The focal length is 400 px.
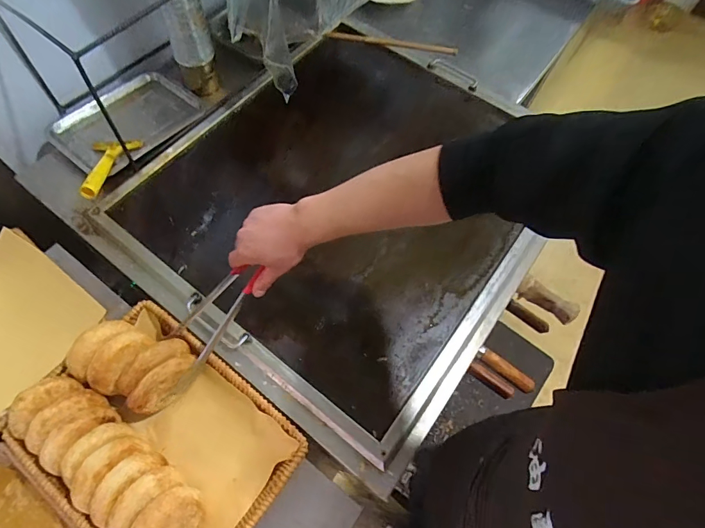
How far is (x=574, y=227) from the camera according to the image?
37.9 cm

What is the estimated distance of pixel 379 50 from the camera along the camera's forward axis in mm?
935

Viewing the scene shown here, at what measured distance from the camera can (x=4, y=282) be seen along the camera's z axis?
669 millimetres

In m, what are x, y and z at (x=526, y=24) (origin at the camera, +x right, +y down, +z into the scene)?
(0.411, -0.571, 0.988)

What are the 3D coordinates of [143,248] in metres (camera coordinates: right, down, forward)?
(-0.394, -0.028, 0.731)

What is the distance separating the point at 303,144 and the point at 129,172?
1.198 ft

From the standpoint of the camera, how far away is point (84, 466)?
531 mm

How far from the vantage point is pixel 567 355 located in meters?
1.477

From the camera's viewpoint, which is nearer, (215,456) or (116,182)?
(215,456)

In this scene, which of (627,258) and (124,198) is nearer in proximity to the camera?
(627,258)

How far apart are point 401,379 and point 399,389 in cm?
1.8

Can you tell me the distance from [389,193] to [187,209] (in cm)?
48.7

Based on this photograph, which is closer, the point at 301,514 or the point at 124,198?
the point at 301,514

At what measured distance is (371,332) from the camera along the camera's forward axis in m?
0.717

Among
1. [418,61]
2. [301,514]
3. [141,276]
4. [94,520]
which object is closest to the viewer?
[94,520]

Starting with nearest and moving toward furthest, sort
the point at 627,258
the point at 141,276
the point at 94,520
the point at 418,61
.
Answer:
the point at 627,258, the point at 94,520, the point at 141,276, the point at 418,61

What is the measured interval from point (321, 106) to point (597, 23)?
1.281 metres

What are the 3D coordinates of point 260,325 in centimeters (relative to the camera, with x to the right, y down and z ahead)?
(-16.3, 10.8, 69.7)

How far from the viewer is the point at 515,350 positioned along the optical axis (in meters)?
1.498

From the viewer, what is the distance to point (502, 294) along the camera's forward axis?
29.90 inches

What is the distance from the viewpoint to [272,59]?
0.772 metres

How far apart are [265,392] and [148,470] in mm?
195

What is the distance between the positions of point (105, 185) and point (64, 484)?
515 millimetres
